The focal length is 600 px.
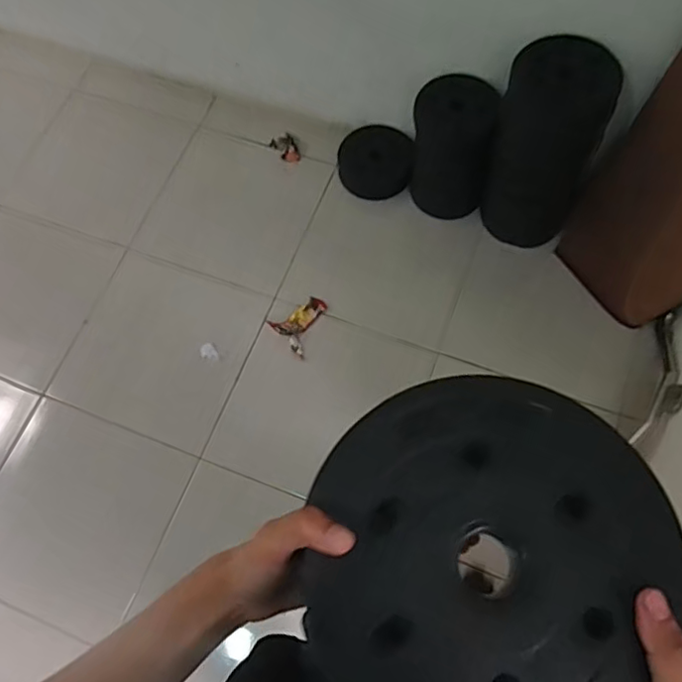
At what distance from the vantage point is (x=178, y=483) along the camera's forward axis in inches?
51.24

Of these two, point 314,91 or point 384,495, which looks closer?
point 384,495

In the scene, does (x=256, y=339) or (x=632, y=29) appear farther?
(x=256, y=339)

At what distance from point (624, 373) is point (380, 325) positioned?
1.737 ft

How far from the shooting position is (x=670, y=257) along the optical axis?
117.3cm

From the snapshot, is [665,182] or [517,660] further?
[665,182]

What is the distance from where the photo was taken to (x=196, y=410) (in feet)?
4.448

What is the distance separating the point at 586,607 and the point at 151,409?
1.260 metres

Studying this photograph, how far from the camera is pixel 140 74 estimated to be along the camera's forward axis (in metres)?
1.641

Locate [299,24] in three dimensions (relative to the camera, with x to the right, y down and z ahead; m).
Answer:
(-0.098, -0.753, 1.417)

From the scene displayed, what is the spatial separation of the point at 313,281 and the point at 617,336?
26.96 inches

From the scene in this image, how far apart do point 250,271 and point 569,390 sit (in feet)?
2.577

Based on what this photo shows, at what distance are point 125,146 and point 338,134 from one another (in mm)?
589

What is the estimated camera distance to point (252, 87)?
61.86 inches

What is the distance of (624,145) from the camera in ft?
3.824

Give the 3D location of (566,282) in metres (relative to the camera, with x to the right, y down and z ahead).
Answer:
(0.514, -0.134, 1.357)

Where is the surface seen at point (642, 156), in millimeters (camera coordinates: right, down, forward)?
(572, -351, 1129)

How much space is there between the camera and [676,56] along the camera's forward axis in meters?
1.023

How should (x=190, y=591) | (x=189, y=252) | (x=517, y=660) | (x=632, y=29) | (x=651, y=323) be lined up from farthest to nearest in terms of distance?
(x=189, y=252) > (x=651, y=323) > (x=632, y=29) > (x=190, y=591) > (x=517, y=660)

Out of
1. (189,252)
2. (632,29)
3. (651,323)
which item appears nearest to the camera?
(632,29)

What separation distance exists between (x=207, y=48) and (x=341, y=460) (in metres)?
1.533

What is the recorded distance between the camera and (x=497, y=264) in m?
1.394

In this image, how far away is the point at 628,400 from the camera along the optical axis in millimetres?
1223
